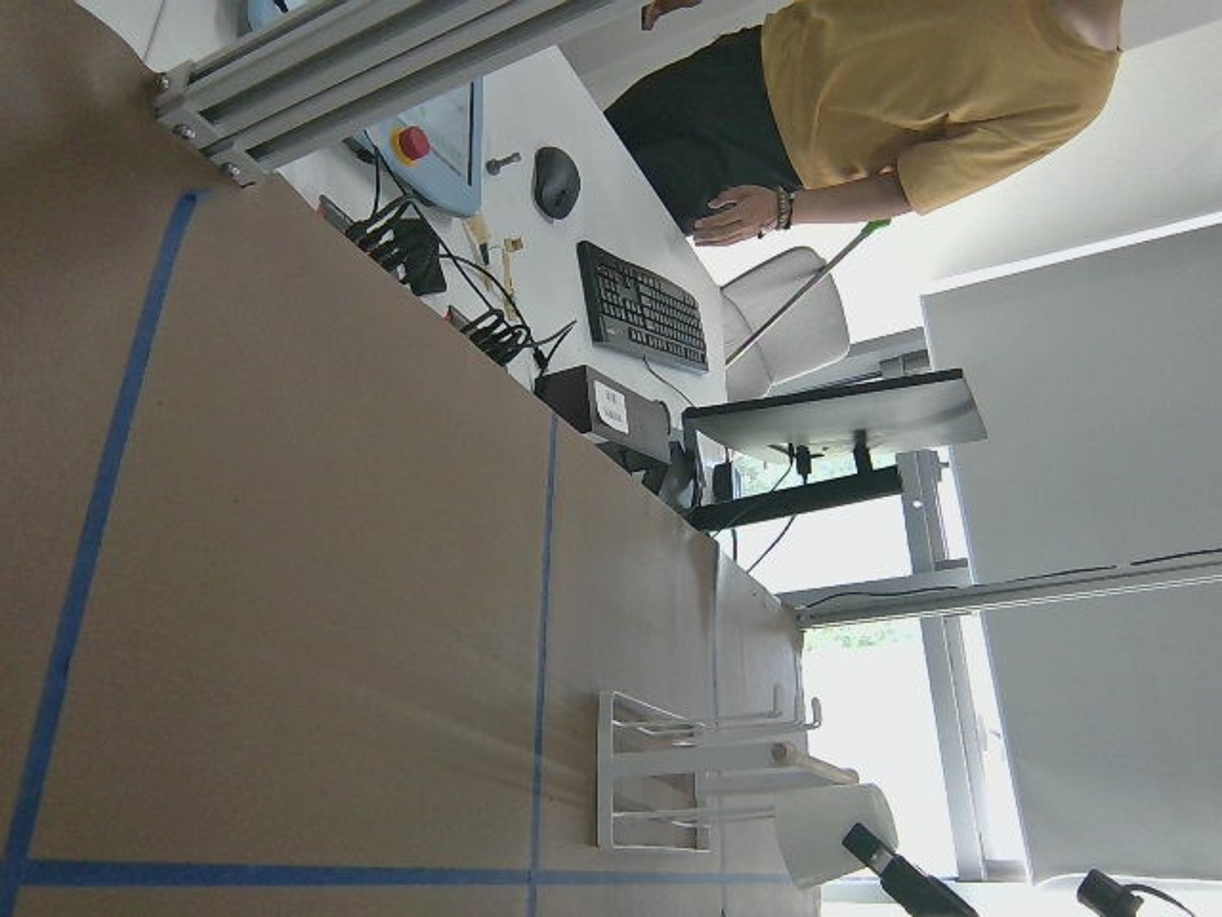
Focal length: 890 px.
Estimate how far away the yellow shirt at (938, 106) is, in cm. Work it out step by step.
True span ~ 52.7 cm
Edges: (772, 106), (1102, 106)
Span in pixels = 1102 - 772 = 330 px
Depth = focal length * true span / span in pixels = 890 * 52.7 / 330 = 142.1 cm
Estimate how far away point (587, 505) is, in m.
0.860
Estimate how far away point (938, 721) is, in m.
2.596
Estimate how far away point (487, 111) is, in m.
1.050
